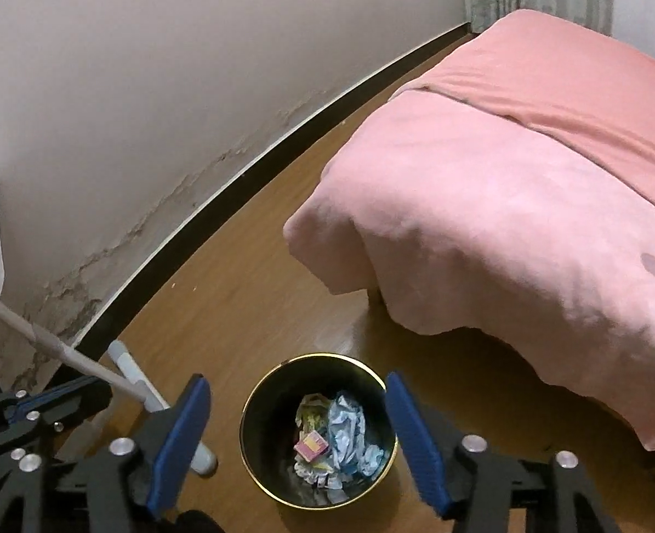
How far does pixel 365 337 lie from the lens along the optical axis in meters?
0.80

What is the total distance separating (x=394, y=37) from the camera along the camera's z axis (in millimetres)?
1437

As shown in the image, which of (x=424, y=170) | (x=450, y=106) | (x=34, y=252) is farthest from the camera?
(x=34, y=252)

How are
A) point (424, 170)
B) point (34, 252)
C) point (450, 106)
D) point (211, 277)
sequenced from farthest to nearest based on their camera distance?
1. point (211, 277)
2. point (34, 252)
3. point (450, 106)
4. point (424, 170)

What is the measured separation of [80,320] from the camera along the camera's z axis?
82.9 cm

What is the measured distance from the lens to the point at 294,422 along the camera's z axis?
0.61 meters

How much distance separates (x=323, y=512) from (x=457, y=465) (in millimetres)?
688

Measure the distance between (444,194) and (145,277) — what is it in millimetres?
916

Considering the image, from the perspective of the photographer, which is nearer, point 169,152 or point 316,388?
point 316,388

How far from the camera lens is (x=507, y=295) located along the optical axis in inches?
14.89

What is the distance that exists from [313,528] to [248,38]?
53.00 inches

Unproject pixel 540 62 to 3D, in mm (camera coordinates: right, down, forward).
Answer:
(632, -608, 702)

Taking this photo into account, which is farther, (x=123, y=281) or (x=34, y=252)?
(x=123, y=281)

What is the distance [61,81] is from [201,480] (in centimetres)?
102.1

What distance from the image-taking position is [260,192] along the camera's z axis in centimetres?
119.6

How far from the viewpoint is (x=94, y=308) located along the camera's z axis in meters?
0.86

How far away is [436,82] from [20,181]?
39.06 inches

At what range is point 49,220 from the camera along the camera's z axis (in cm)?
64.9

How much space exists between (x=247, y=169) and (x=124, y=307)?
0.62m

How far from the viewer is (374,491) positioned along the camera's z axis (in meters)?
0.59

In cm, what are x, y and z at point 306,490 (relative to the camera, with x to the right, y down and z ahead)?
(-3.4, 44.0, 56.1)

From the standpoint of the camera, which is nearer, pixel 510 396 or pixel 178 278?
pixel 510 396

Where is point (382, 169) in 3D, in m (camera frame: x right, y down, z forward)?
(0.078, -0.137, 0.458)
